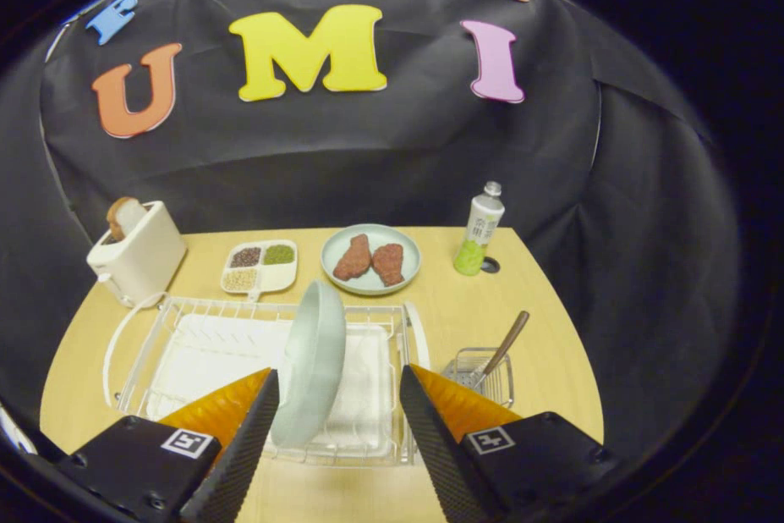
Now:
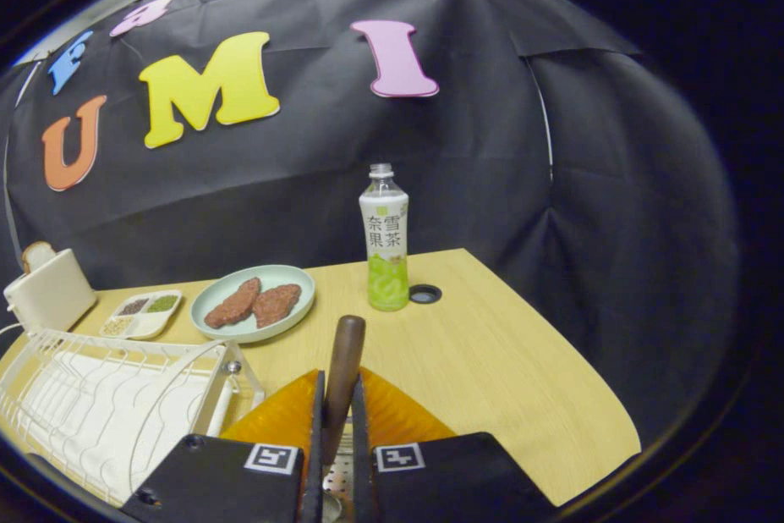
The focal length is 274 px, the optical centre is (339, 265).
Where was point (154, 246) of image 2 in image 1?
[242, 194]
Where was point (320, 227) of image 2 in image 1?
[403, 192]
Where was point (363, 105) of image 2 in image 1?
[460, 99]
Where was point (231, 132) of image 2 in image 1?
[336, 98]
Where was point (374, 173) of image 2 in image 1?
[487, 188]
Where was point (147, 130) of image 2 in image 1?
[242, 83]
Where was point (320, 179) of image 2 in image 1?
[413, 154]
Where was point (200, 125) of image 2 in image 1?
[304, 87]
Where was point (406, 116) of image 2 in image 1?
[491, 111]
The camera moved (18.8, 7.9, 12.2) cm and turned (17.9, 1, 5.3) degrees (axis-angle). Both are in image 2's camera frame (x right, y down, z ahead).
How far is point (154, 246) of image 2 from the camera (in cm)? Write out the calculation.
In image 1: (242, 194)
Lens distortion: too large to triangulate
Estimated depth ≈ 56.9 cm
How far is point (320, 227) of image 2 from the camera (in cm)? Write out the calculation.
In image 1: (403, 192)
Lens distortion: too large to triangulate
Estimated depth ≈ 58.2 cm
